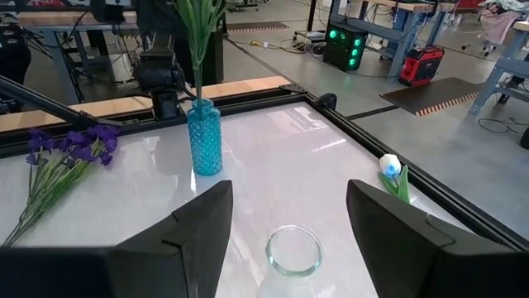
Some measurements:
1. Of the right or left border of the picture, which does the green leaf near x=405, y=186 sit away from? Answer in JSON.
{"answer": "left"}
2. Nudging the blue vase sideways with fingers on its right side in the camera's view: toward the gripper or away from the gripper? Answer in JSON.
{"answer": "away from the gripper"}
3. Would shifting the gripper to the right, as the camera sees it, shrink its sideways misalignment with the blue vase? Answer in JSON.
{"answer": "no"}
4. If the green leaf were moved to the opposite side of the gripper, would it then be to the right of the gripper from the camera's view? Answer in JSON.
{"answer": "no"}
